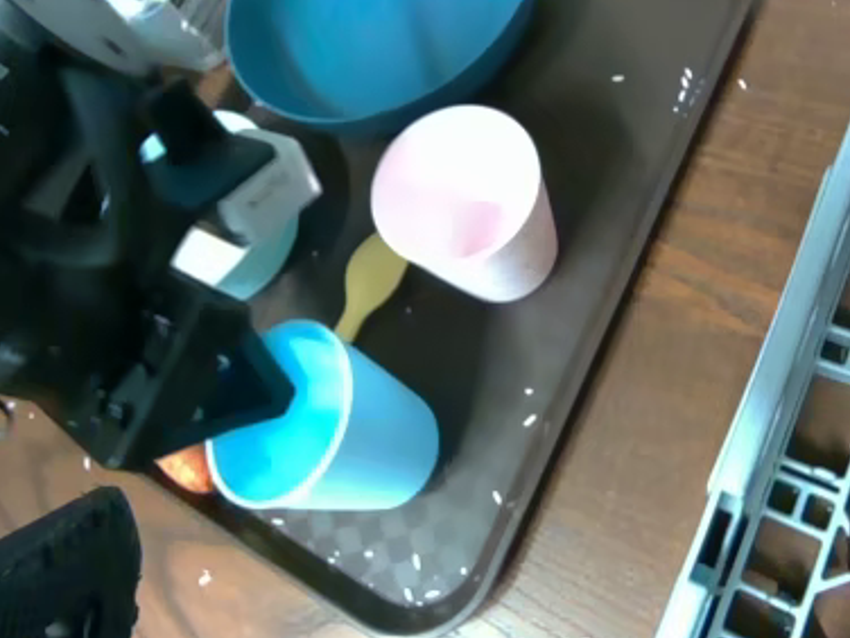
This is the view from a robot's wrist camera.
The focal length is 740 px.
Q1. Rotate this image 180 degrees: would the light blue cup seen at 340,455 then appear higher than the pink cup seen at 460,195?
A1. yes

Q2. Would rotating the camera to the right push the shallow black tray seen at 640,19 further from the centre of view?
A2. no

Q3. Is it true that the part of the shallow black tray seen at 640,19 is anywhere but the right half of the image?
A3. no

